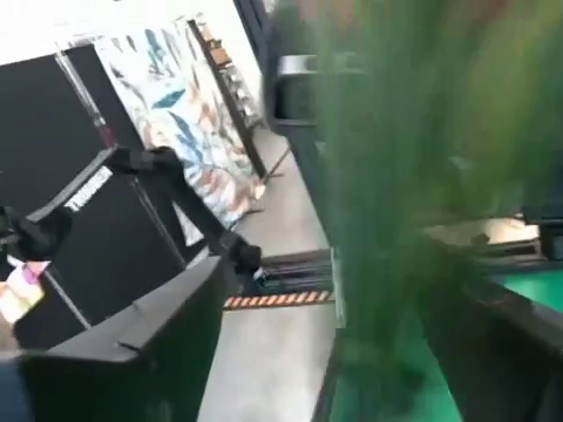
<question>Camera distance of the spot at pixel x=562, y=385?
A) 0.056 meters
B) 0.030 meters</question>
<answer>A)</answer>
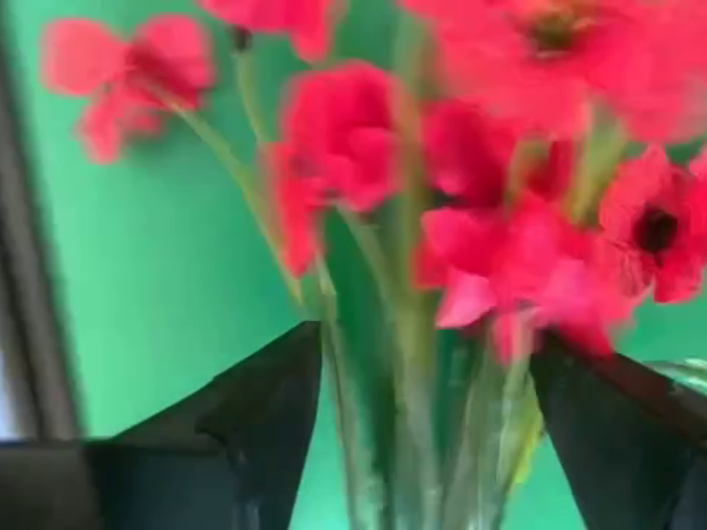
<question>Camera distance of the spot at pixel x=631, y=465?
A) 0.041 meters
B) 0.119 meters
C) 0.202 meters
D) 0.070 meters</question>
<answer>D)</answer>
